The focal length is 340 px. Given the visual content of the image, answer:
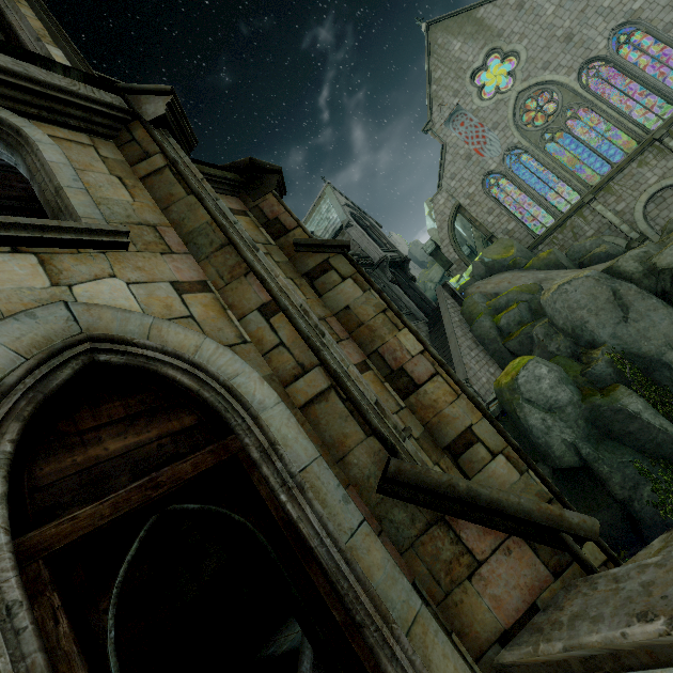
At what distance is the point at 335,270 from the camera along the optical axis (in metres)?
6.07

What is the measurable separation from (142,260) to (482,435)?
5.00 metres

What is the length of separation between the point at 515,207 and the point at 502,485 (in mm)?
53266

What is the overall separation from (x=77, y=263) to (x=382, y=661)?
3921mm

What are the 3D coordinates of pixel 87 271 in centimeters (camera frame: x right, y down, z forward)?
(-221, -57, 304)

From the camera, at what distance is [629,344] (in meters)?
13.0

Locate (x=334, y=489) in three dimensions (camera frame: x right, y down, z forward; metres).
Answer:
(-0.01, 1.32, 2.95)

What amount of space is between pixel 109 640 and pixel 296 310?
290cm

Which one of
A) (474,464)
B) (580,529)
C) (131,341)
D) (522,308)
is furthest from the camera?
(522,308)

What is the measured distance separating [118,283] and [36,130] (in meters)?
2.35

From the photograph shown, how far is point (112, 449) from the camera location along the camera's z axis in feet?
7.67

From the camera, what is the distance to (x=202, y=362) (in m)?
2.95

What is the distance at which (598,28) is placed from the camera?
2318 centimetres

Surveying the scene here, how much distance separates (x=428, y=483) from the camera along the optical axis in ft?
10.0

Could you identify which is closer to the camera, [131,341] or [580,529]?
[131,341]

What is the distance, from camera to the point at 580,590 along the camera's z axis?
2.71 meters

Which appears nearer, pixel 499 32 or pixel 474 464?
pixel 474 464

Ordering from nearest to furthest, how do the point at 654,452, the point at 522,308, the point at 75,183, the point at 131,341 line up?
the point at 131,341
the point at 75,183
the point at 654,452
the point at 522,308

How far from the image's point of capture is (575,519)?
9.63 feet

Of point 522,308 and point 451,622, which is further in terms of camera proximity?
point 522,308

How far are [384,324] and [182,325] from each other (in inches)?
132

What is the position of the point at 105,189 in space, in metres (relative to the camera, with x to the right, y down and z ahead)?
(-2.64, -1.68, 3.90)

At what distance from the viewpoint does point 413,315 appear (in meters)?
25.0
